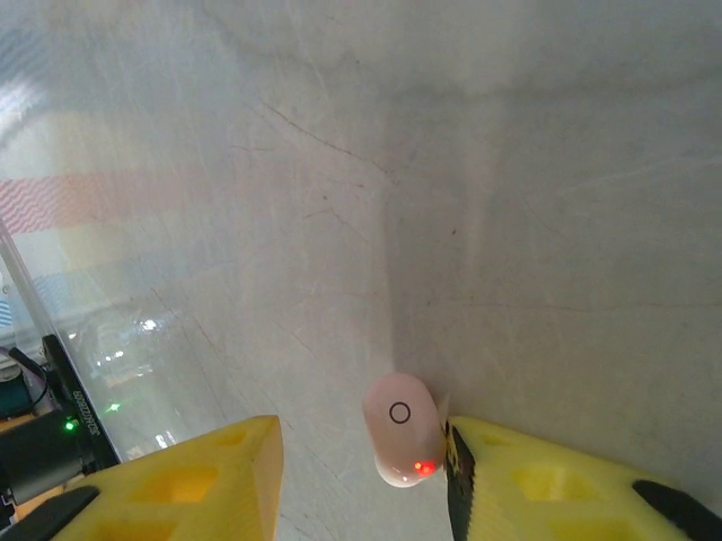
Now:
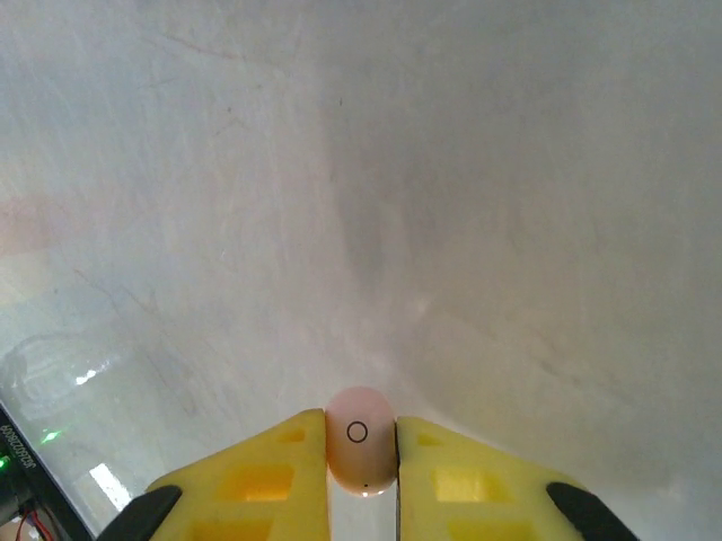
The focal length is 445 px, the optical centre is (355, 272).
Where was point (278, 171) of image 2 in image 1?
[369, 275]
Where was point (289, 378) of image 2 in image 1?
[351, 465]
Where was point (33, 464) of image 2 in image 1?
[97, 432]
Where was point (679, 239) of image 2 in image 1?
out of view
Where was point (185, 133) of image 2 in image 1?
[274, 204]
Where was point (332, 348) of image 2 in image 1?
hidden
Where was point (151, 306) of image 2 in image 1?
[220, 346]
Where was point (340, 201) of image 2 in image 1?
[435, 327]
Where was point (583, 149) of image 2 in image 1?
out of view
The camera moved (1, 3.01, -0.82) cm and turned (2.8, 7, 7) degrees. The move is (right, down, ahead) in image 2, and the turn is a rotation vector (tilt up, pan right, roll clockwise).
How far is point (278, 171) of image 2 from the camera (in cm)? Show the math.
In image 1: (369, 275)
Lens distortion: small
Without the rotation = (369, 275) rotated by (-2.8, -7, -7) degrees = (316, 298)
Shift in y = 298 − 171 = 127 px
Pixels from centre = 298 − 272 = 26 px
Depth = (focal length × move down − pixels from centre × move ahead) ÷ shift = (445 × 3.01 − 26 × (-0.82)) ÷ 127 = (1339.45 − (-21.32)) ÷ 127 = 1360.77 ÷ 127 = 10.7 cm
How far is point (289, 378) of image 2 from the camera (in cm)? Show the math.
In image 1: (351, 465)
Lens distortion: small
Without the rotation = (351, 465) rotated by (-2.8, -7, -7) degrees = (321, 495)
Shift in y = 495 − 378 = 117 px
Pixels from centre = 495 − 272 = 223 px
Depth = (focal length × move down − pixels from centre × move ahead) ÷ shift = (445 × 3.01 − 223 × (-0.82)) ÷ 117 = (1339.45 − (-182.86)) ÷ 117 = 1522.31 ÷ 117 = 13.0 cm
